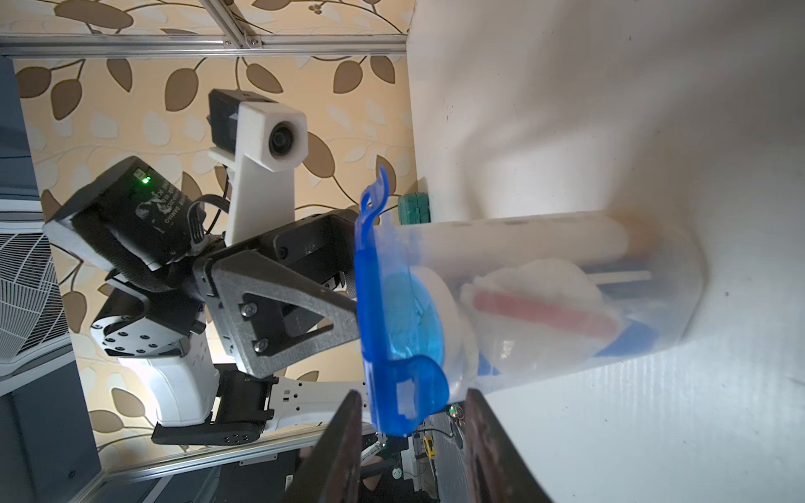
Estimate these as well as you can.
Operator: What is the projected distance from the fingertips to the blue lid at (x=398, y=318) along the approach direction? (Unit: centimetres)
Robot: ~1.7 cm.
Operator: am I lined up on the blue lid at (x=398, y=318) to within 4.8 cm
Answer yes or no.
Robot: Yes.
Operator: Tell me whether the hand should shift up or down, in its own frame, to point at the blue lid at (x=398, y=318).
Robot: Up.
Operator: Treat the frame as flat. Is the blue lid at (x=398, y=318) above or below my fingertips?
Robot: Above.
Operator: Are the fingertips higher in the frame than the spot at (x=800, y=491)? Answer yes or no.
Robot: Yes.
